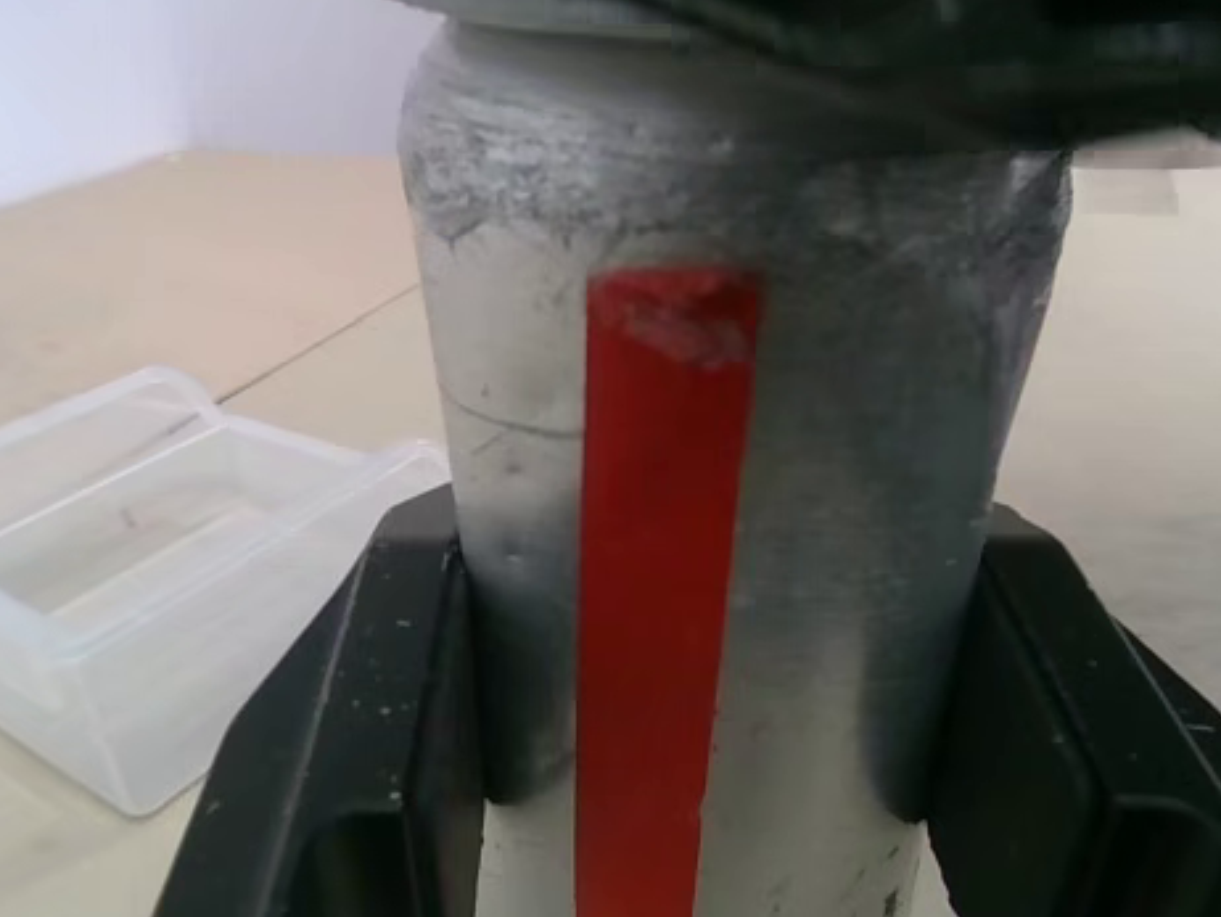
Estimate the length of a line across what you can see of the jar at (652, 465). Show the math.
Actual span: about 3.7 cm
Edge pixels: (454, 482), (1005, 437)
Span in the image = sqrt((1005 - 454)^2 + (482 - 437)^2) = 553 px
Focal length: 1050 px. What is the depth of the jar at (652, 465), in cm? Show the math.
Depth = focal length * actual span / span in the image = 1050 * 3.7 / 553 = 7.0 cm
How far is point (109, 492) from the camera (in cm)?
27.9
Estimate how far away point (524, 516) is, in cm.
7.0
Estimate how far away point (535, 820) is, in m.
0.085
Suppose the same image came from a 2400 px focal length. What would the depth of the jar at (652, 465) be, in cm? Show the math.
Depth = focal length * actual span / span in the image = 2400 * 3.7 / 553 = 16.1 cm
